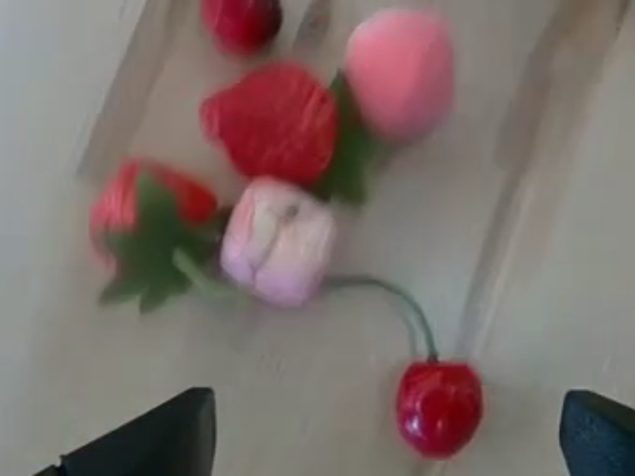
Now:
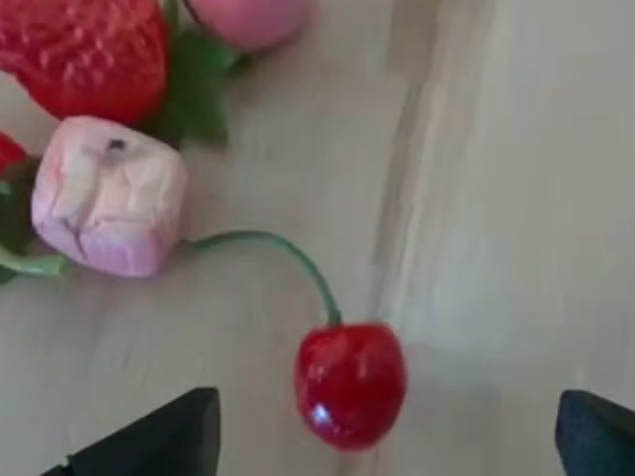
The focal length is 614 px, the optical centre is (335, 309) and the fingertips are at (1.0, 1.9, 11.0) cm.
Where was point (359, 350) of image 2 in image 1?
[449, 384]
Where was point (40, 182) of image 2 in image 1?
[232, 228]
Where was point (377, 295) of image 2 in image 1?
[463, 339]
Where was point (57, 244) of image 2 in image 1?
[239, 276]
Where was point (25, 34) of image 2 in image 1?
[243, 124]
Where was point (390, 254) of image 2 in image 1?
[477, 308]
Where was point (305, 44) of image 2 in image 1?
[435, 138]
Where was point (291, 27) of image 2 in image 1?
[430, 128]
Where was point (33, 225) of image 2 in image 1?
[223, 260]
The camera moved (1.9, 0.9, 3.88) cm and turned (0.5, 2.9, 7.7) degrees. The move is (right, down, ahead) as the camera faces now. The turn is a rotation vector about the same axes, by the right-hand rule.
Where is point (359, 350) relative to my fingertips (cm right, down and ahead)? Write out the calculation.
In image 1: (449, 384)
Lens distortion: small
Corrected for the turn = (449, 384) rotated by (-0.5, -2.9, -7.7) degrees = (427, 375)
Shift in x = 427 - 359 = 68 px
Pixels from centre = 427 - 335 = 92 px
Depth = (focal length × move right - pixels from centre × move ahead) / shift = (614 × 1.9 - 92 × 3.88) / 68 = (1166.6 - 356.96) / 68 = 809.64 / 68 = 11.9 cm
Right of the camera = (x - centre x) × depth / focal length = (359 - 335) × 11.9 / 614 = 0.5 cm
Down from the camera = (y - centre y) × depth / focal length = (350 - 309) × 11.9 / 614 = 0.8 cm
Offset = (right, down, depth) - fingertips = (0.5, 0.8, 11.9) - (1.0, 1.9, 11.0) = (-0.5, -1.1, 0.9) cm
Between the fingers? maybe
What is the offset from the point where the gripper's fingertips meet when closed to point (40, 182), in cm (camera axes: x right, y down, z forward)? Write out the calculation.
In image 1: (232, 228)
Lens distortion: small
Corrected for the turn = (232, 228) rotated by (-0.5, -2.9, -7.7) degrees = (190, 249)
Shift in x = 190 - 40 = 150 px
Pixels from centre = 190 - 335 = -145 px
Depth = (focal length × move right - pixels from centre × move ahead) / shift = (614 × 1.9 - (-145) × 3.88) / 150 = (1166.6 - (-562.6)) / 150 = 1729.2 / 150 = 11.5 cm
Right of the camera = (x - centre x) × depth / focal length = (40 - 335) × 11.5 / 614 = -5.5 cm
Down from the camera = (y - centre y) × depth / focal length = (182 - 309) × 11.5 / 614 = -2.4 cm
Offset = (right, down, depth) - fingertips = (-5.5, -2.4, 11.5) - (1.0, 1.9, 11.0) = (-6.5, -4.3, 0.5) cm
Between the fingers? no
